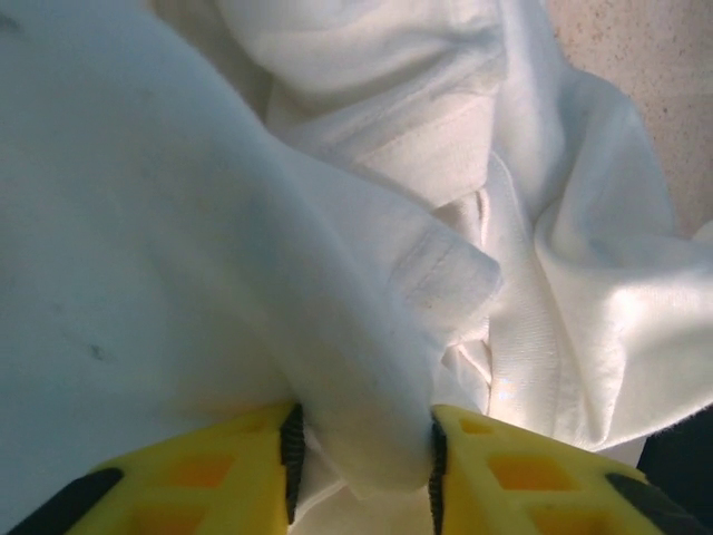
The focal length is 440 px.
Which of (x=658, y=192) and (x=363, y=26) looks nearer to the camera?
(x=363, y=26)

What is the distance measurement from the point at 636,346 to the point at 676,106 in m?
0.295

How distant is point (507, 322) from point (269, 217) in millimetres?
96

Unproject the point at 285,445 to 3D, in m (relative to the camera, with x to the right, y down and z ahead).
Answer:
(-0.012, 0.031, 0.074)

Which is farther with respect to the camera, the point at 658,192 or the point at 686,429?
the point at 686,429

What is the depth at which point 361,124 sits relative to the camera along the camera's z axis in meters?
0.088

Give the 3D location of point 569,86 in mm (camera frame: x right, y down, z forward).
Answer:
(84, -71, 169)

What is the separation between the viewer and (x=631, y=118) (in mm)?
163

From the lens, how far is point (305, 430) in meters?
0.087

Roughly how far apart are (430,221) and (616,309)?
66mm

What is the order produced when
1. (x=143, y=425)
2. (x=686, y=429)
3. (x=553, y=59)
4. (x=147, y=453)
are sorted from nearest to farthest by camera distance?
(x=147, y=453), (x=143, y=425), (x=553, y=59), (x=686, y=429)

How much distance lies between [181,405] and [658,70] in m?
0.343

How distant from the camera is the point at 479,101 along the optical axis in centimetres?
8.9

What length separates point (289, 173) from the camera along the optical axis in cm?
7.7

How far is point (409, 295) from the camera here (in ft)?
0.308

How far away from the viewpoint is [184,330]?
0.086m

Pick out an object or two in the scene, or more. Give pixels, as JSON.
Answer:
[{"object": "white t-shirt", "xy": [167, 223]}]

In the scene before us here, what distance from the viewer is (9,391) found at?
0.276 feet
